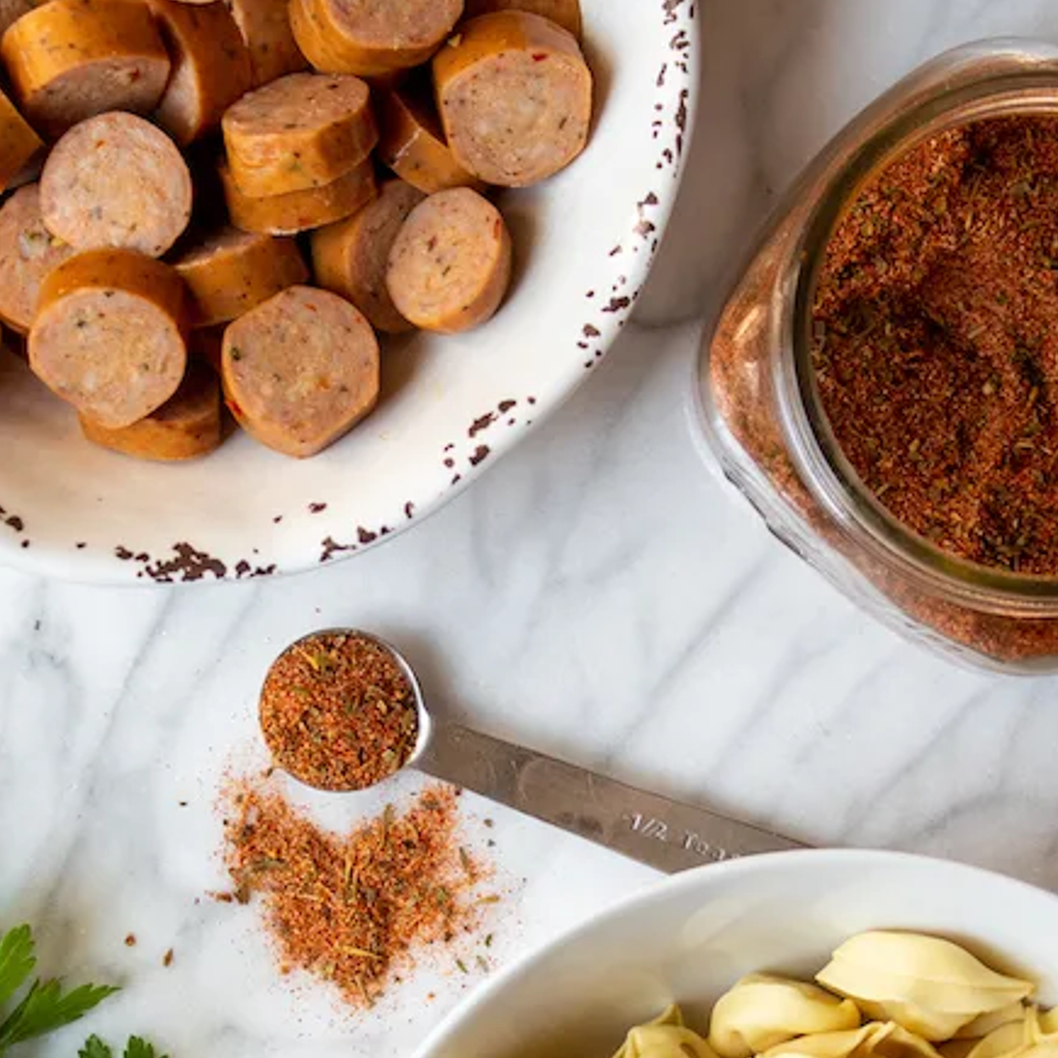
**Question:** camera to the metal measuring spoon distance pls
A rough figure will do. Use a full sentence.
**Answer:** The picture puts the metal measuring spoon at a depth of 58 centimetres.

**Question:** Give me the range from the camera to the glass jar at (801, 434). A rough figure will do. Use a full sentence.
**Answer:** The camera sees the glass jar at (801, 434) at a depth of 52 centimetres.

